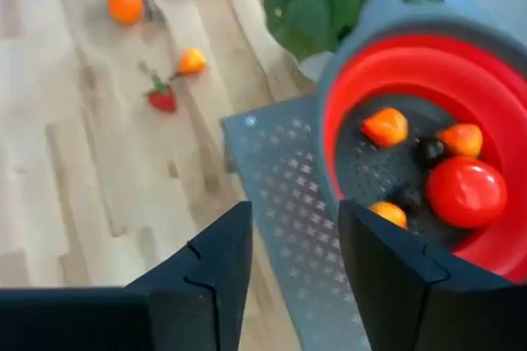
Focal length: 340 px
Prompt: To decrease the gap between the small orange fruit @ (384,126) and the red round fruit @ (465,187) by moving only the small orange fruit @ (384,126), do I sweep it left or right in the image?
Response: Right.

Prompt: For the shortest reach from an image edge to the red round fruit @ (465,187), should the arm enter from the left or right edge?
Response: Right.

